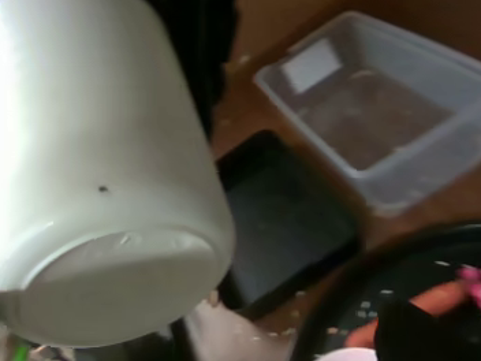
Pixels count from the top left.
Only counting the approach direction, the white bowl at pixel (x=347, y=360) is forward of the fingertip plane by 22 cm.
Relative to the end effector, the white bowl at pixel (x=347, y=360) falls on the right.
